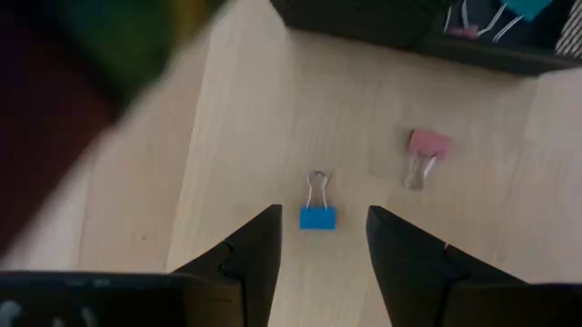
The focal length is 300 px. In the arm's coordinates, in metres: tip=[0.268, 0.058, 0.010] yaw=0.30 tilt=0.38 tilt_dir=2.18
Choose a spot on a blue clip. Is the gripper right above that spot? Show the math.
Blue clip: pixel (317, 216)
Spot straight below the gripper: (322, 208)
Error right in the picture ≈ -0.003 m
Error up in the picture ≈ -0.004 m
Picture right, in the arm's axes = (cos(yaw), sin(yaw)) = (cos(0.30), sin(0.30)) = (0.955, 0.296)
Picture up, in the arm's axes = (-sin(yaw), cos(yaw)) = (-0.296, 0.955)
Move = error right × picture right + error up × picture up = -0.003 × (0.955, 0.296) + (-0.004) × (-0.296, 0.955) = (-0.002, -0.005) m
Goal = tip + move = (0.268, 0.058) + (-0.002, -0.005) = (0.266, 0.053) m
Length of the move = √((-0.002)² + (-0.005)²) = 0.005 m
Lined up (within 0.02 m)? 0.005 < 0.02, so yes
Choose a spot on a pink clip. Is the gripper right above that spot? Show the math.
Pink clip: pixel (425, 149)
Spot straight below the gripper: (322, 208)
Error right in the picture ≈ 0.045 m
Error up in the picture ≈ 0.026 m
Picture right, in the arm's axes = (cos(yaw), sin(yaw)) = (cos(0.30), sin(0.30)) = (0.955, 0.296)
Picture up, in the arm's axes = (-sin(yaw), cos(yaw)) = (-0.296, 0.955)
Move = error right × picture right + error up × picture up = 0.045 × (0.955, 0.296) + 0.026 × (-0.296, 0.955) = (0.035, 0.038) m
Goal = tip + move = (0.268, 0.058) + (0.035, 0.038) = (0.303, 0.096) m
Length of the move = √(0.035² + 0.038²) = 0.052 m
Lined up (within 0.02 m)? 0.052 ≥ 0.02, so no
